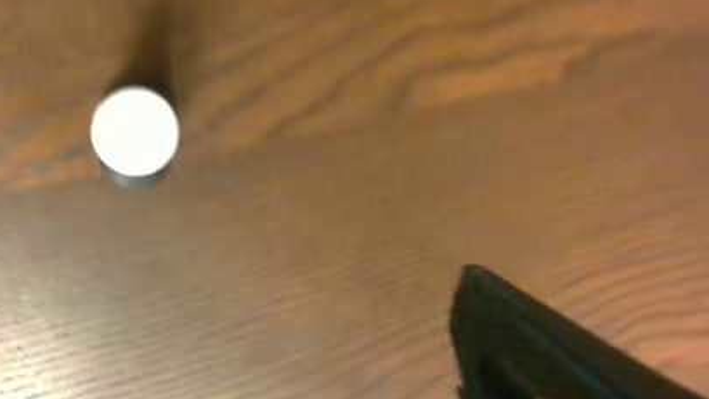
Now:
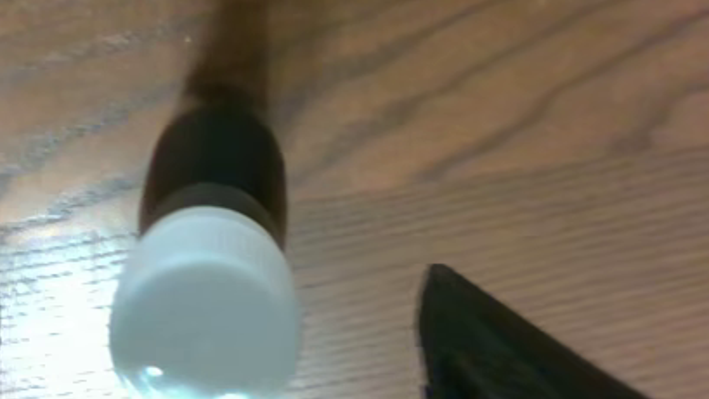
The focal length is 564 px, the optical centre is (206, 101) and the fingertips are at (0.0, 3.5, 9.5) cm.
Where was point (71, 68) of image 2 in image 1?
[45, 74]
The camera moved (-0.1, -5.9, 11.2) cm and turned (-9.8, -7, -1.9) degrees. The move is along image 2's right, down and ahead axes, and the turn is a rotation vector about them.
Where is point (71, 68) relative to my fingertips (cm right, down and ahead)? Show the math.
In image 1: (45, 74)
Lens distortion: small
Without the rotation = (45, 74) rotated by (9.8, 7, 1.9) degrees = (117, -27)
Shift in y = -27 - 68 = -95 px
Pixels from centre = -27 - 101 = -128 px
Depth = (focal length * move down - pixels from centre * move ahead) / shift = (564 * (-5.9) - (-128) * 11.2) / (-95) = (-3327.6 - (-1433.6)) / (-95) = -1894 / (-95) = 19.9 cm
Right of the camera = (x - centre x) * depth / focal length = (71 - 206) * 19.9 / 564 = -4.8 cm
Down from the camera = (y - centre y) * depth / focal length = (68 - 101) * 19.9 / 564 = -1.2 cm
From the fingertips = (right, down, depth) - fingertips = (-4.8, -1.2, 19.9) - (0.0, 3.5, 9.5) = (-4.8, -4.7, 10.4) cm
Between the fingers? no
